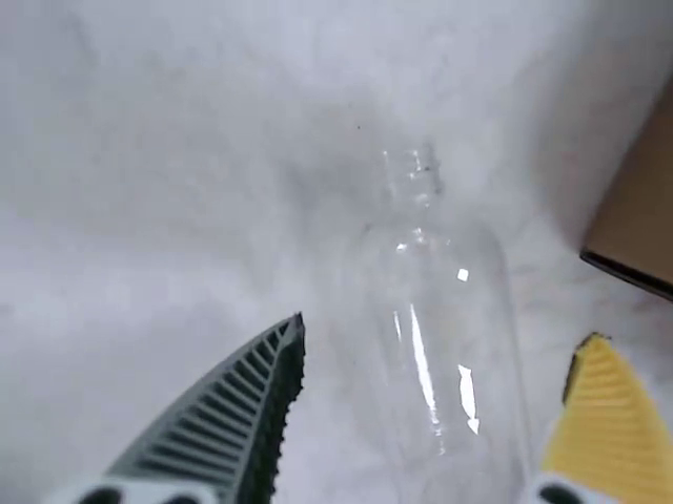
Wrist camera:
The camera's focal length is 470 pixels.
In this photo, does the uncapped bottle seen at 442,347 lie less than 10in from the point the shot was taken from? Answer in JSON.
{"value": true}
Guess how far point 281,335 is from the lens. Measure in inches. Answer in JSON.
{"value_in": 4.6}
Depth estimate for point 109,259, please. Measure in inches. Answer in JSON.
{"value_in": 5.5}
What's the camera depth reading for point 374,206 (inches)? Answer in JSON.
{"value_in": 5.7}
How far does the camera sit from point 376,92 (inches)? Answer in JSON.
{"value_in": 5.4}
